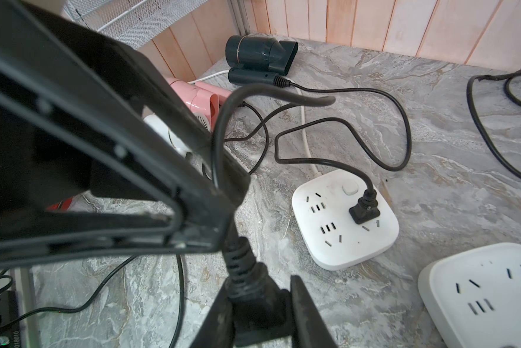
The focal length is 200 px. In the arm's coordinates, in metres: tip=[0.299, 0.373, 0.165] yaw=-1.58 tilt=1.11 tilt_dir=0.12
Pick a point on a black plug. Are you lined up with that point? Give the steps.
Black plug: at (259, 316)
Spot straight below the gripper: (265, 287)
Offset right in the picture ≈ 0.001 m
Offset up in the picture ≈ -0.011 m
Picture right, in the arm's axes = (cos(yaw), sin(yaw)) = (cos(-1.58), sin(-1.58)) = (-0.009, -1.000)
Picture up, in the arm's axes = (-sin(yaw), cos(yaw)) = (1.000, -0.009)
Move = offset right * picture right + offset up * picture up = 0.001 * (-0.009, -1.000) + (-0.011) * (1.000, -0.009) = (-0.011, -0.001) m
New position = tip + move = (0.299, 0.373) + (-0.011, -0.001) = (0.288, 0.372) m
Length of the move = sqrt((-0.011)^2 + (-0.001)^2) = 0.011 m
Lined up (within 0.02 m)? 0.011 < 0.02, so yes
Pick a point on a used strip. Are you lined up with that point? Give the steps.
Used strip: at (345, 254)
Spot straight below the gripper: (265, 287)
Offset right in the picture ≈ 0.053 m
Offset up in the picture ≈ 0.043 m
Picture right, in the arm's axes = (cos(yaw), sin(yaw)) = (cos(-1.58), sin(-1.58)) = (-0.009, -1.000)
Picture up, in the arm's axes = (-sin(yaw), cos(yaw)) = (1.000, -0.009)
Move = offset right * picture right + offset up * picture up = 0.053 * (-0.009, -1.000) + 0.043 * (1.000, -0.009) = (0.043, -0.053) m
New position = tip + move = (0.299, 0.373) + (0.043, -0.053) = (0.342, 0.320) m
Length of the move = sqrt(0.043^2 + (-0.053)^2) = 0.068 m
Lined up (within 0.02 m)? 0.068 >= 0.02, so no
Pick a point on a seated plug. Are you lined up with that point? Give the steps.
Seated plug: at (363, 211)
Spot straight below the gripper: (265, 287)
Offset right in the picture ≈ 0.076 m
Offset up in the picture ≈ 0.076 m
Picture right, in the arm's axes = (cos(yaw), sin(yaw)) = (cos(-1.58), sin(-1.58)) = (-0.009, -1.000)
Picture up, in the arm's axes = (-sin(yaw), cos(yaw)) = (1.000, -0.009)
Move = offset right * picture right + offset up * picture up = 0.076 * (-0.009, -1.000) + 0.076 * (1.000, -0.009) = (0.075, -0.077) m
New position = tip + move = (0.299, 0.373) + (0.075, -0.077) = (0.374, 0.296) m
Length of the move = sqrt(0.075^2 + (-0.077)^2) = 0.107 m
Lined up (within 0.02 m)? 0.107 >= 0.02, so no
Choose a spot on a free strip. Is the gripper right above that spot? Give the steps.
Free strip: at (494, 331)
Spot straight below the gripper: (265, 287)
Offset right in the picture ≈ 0.148 m
Offset up in the picture ≈ -0.014 m
Picture right, in the arm's axes = (cos(yaw), sin(yaw)) = (cos(-1.58), sin(-1.58)) = (-0.009, -1.000)
Picture up, in the arm's axes = (-sin(yaw), cos(yaw)) = (1.000, -0.009)
Move = offset right * picture right + offset up * picture up = 0.148 * (-0.009, -1.000) + (-0.014) * (1.000, -0.009) = (-0.015, -0.148) m
New position = tip + move = (0.299, 0.373) + (-0.015, -0.148) = (0.284, 0.225) m
Length of the move = sqrt((-0.015)^2 + (-0.148)^2) = 0.149 m
Lined up (within 0.02 m)? 0.149 >= 0.02, so no
